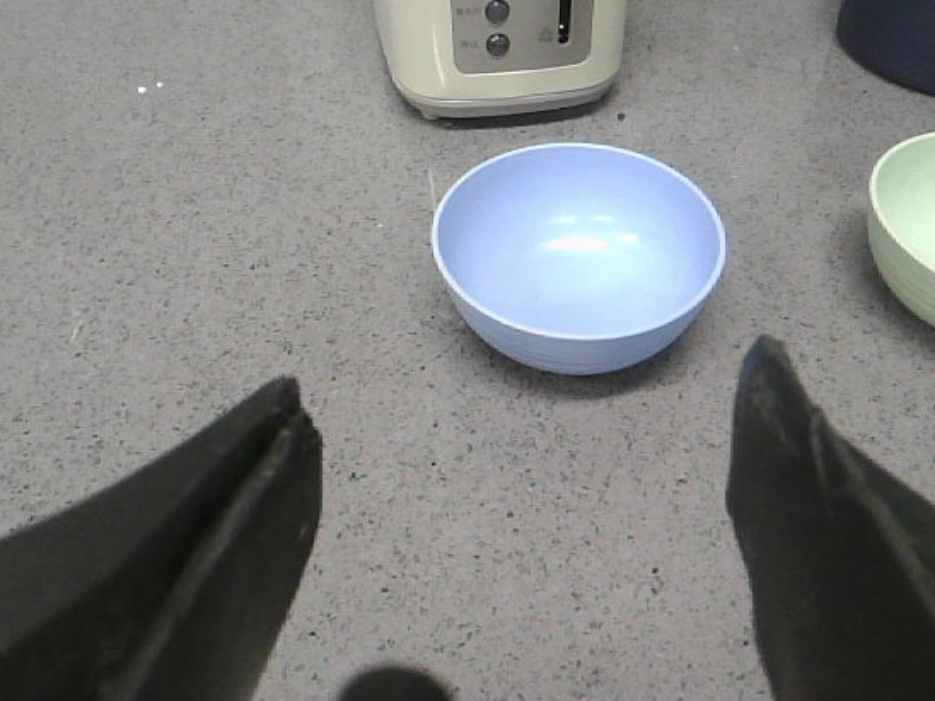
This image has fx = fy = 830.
- Is the blue bowl more than 9 centimetres wide, edge to edge? (yes/no)
- yes
- Could you estimate how far the blue bowl is from the camera?
- 43.7 centimetres
